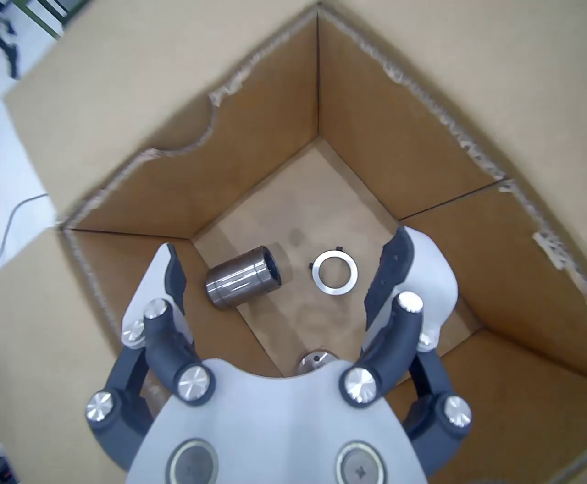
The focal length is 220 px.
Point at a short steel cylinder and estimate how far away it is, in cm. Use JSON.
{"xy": [243, 279], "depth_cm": 22.2}
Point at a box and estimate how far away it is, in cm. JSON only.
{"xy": [389, 114], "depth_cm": 14.9}
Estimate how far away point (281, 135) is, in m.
0.216
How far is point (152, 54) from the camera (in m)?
0.135
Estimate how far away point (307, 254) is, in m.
0.265
